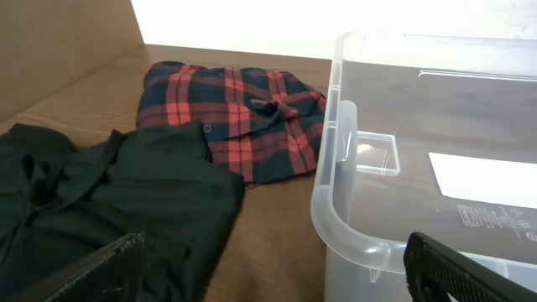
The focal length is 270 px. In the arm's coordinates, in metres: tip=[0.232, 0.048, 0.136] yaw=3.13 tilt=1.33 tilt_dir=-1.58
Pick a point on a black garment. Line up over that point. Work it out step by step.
Black garment: pixel (140, 184)
Where the gripper would land: below the image
Error right in the image ≈ -0.129 m
Error up in the image ≈ 0.133 m
Image right, in the arm's axes = (cos(yaw), sin(yaw)) = (cos(3.13), sin(3.13)) = (-1.000, 0.012)
Image up, in the arm's axes = (-sin(yaw), cos(yaw)) = (-0.012, -1.000)
Move = error right × image right + error up × image up = -0.129 × (-1.000, 0.012) + 0.133 × (-0.012, -1.000) = (0.127, -0.135) m
New position = tip + move = (0.232, 0.048) + (0.127, -0.135) = (0.359, -0.087) m
Length of the move = √(0.127² + (-0.135)²) = 0.185 m
Already lined up (within 0.02 m)? 0.185 ≥ 0.02, so no
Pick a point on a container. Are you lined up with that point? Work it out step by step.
Container: pixel (428, 168)
Where the gripper would land: below the image
Error right in the image ≈ 0.187 m
Error up in the image ≈ 0.184 m
Image right, in the arm's axes = (cos(yaw), sin(yaw)) = (cos(3.13), sin(3.13)) = (-1.000, 0.012)
Image up, in the arm's axes = (-sin(yaw), cos(yaw)) = (-0.012, -1.000)
Move = error right × image right + error up × image up = 0.187 × (-1.000, 0.012) + 0.184 × (-0.012, -1.000) = (-0.189, -0.182) m
New position = tip + move = (0.232, 0.048) + (-0.189, -0.182) = (0.043, -0.134) m
Length of the move = √((-0.189)² + (-0.182)²) = 0.262 m
Lined up (within 0.02 m)? 0.262 ≥ 0.02, so no
